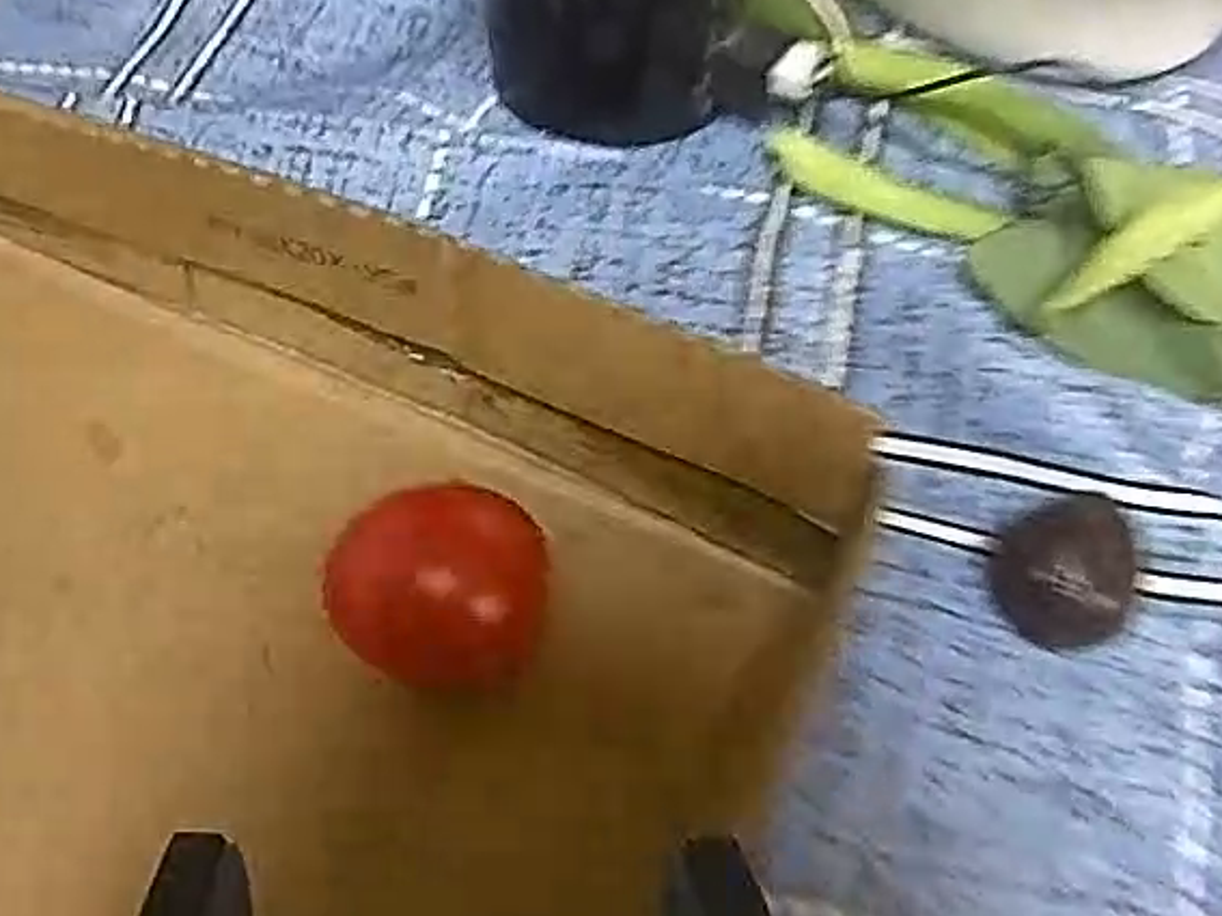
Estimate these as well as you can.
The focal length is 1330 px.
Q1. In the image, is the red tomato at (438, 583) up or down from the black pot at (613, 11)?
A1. down

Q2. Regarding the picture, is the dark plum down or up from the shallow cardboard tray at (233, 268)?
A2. down

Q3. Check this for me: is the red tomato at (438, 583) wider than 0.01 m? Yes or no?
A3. yes

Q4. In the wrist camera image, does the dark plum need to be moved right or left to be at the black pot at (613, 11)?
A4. left

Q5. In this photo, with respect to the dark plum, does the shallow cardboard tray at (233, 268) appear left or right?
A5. left

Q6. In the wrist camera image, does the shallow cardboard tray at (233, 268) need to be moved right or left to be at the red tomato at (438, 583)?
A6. right

